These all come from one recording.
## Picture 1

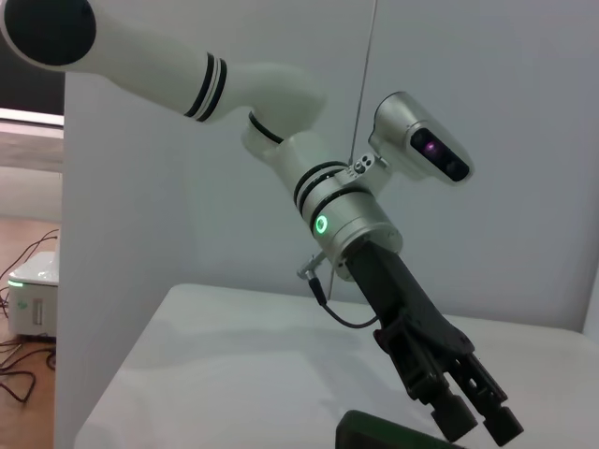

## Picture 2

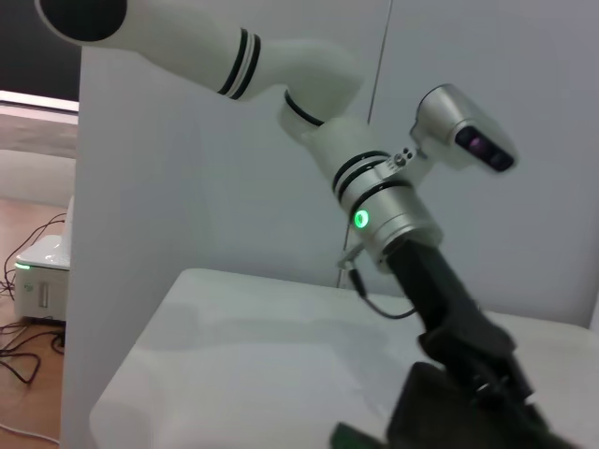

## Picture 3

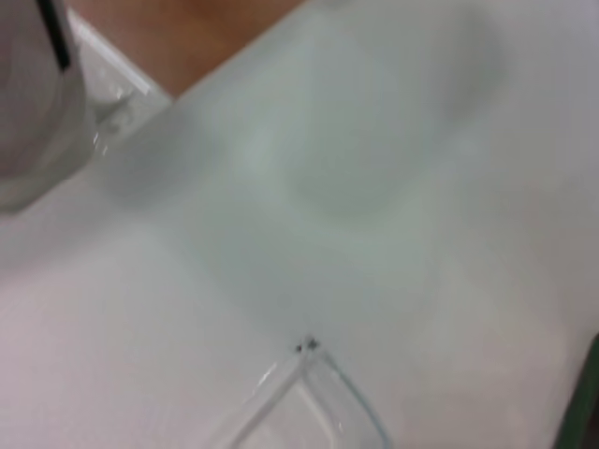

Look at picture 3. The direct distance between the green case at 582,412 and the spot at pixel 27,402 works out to 26 centimetres.
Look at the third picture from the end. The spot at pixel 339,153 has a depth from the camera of 75 centimetres.
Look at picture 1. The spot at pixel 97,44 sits 39 centimetres from the camera.
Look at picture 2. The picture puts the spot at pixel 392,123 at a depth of 75 centimetres.
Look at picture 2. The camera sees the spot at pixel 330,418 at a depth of 47 centimetres.
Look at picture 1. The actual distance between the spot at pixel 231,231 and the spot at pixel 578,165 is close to 48 centimetres.
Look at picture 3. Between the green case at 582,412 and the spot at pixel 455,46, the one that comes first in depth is the green case at 582,412.
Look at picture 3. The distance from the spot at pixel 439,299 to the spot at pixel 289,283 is 8 centimetres.
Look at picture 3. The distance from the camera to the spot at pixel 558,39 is 37 centimetres.
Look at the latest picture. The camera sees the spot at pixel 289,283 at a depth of 28 centimetres.
